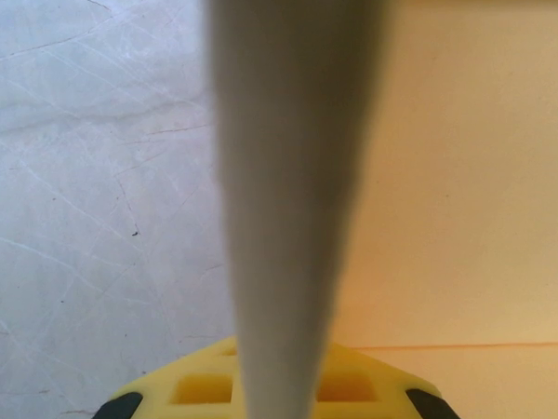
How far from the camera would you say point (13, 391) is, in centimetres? About 10.5 cm.
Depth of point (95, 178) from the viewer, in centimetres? Approximately 13.5 cm.
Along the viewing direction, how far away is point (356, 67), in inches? Maybe 5.9 in.
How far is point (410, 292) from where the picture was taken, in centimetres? 11.9 cm or so.
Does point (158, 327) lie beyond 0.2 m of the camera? nope
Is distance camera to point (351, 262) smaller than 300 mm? yep
